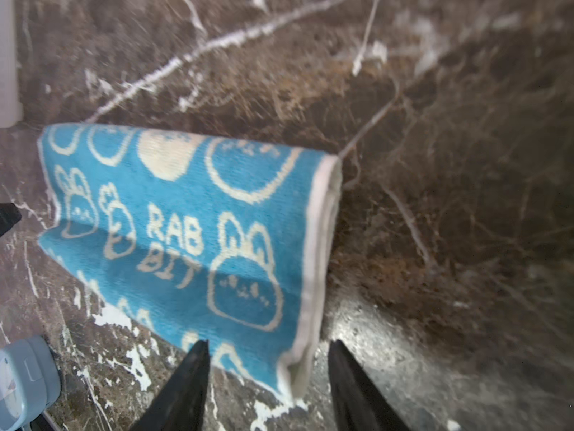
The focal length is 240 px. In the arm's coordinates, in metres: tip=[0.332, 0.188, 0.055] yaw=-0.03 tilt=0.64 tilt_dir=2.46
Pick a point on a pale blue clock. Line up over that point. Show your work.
Pale blue clock: pixel (21, 381)
Going straight down, the gripper lands at: (283, 332)
Offset right in the image ≈ -0.344 m
Offset up in the image ≈ -0.149 m
Image right, in the arm's axes = (cos(yaw), sin(yaw)) = (cos(-0.03), sin(-0.03)) = (1.000, -0.030)
Image up, in the arm's axes = (-sin(yaw), cos(yaw)) = (0.030, 1.000)
Move = offset right × image right + offset up × image up = -0.344 × (1.000, -0.030) + (-0.149) × (0.030, 1.000) = (-0.348, -0.139) m
Target = tip + move = (0.332, 0.188) + (-0.348, -0.139) = (-0.016, 0.049) m
Distance to move = √((-0.348)² + (-0.139)²) = 0.375 m
Already lined up (within 0.02 m)? 0.375 ≥ 0.02, so no
